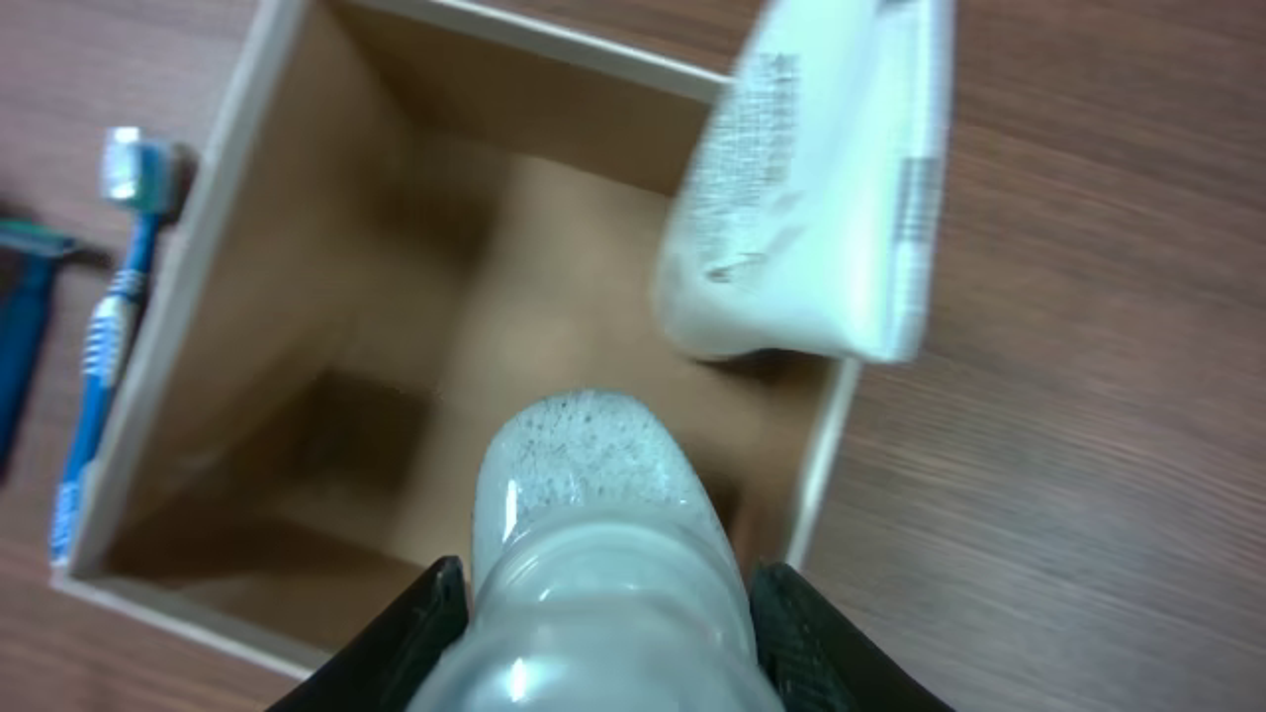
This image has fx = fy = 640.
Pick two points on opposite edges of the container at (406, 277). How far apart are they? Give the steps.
True span ~ 19.1 cm
Edges: (172, 259), (824, 486)
Span in pixels = sqrt((824 - 172)**2 + (486 - 259)**2) = 690 px
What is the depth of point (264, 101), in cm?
18.8
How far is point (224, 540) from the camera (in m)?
0.226
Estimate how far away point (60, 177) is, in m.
0.286
